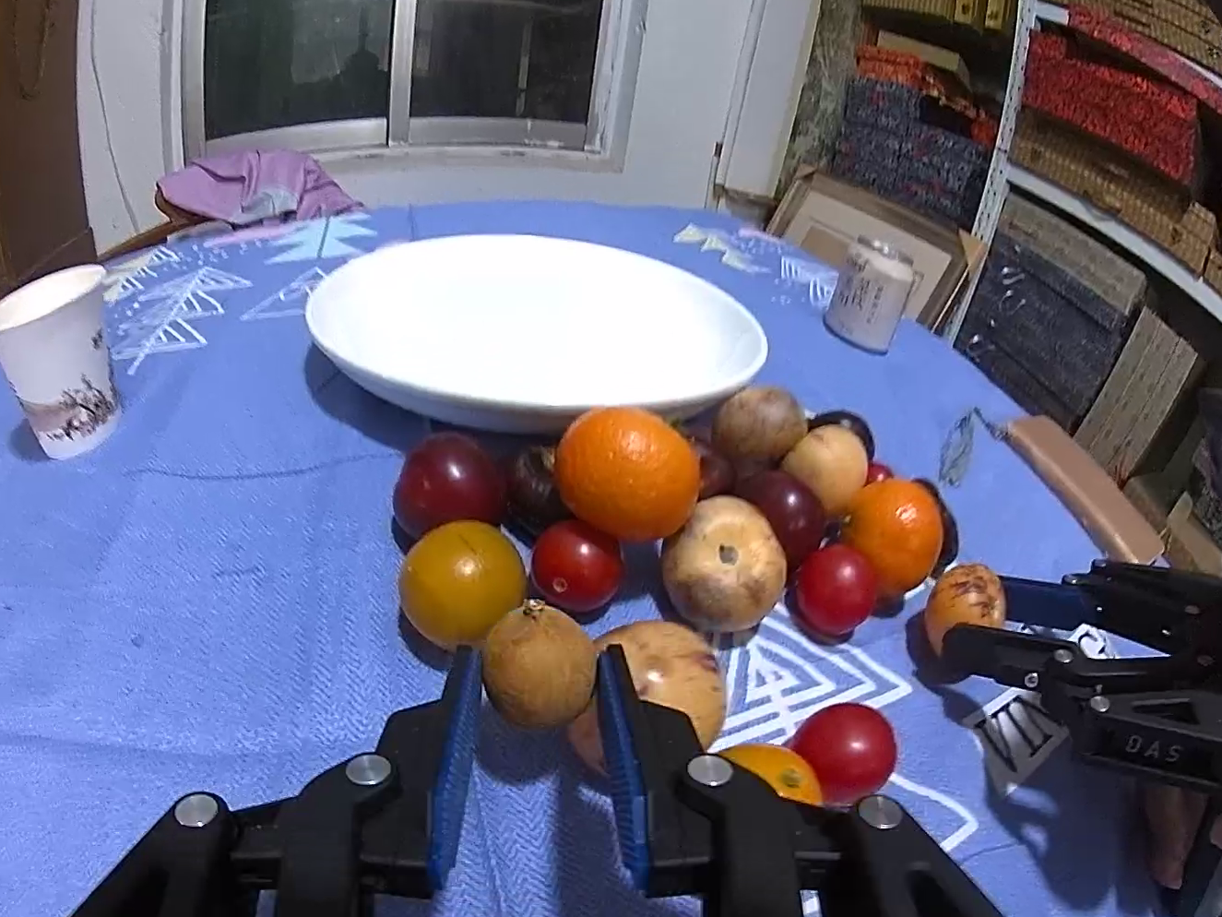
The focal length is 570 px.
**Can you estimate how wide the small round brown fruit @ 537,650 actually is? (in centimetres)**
Somewhere near 2.3 centimetres.

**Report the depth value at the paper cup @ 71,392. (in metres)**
Maybe 0.202 metres.

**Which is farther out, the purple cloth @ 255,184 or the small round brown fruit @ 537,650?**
That would be the purple cloth.

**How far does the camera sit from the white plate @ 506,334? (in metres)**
Maybe 0.324 metres.

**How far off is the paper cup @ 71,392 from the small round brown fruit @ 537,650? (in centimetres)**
I'd say 26.1 centimetres.

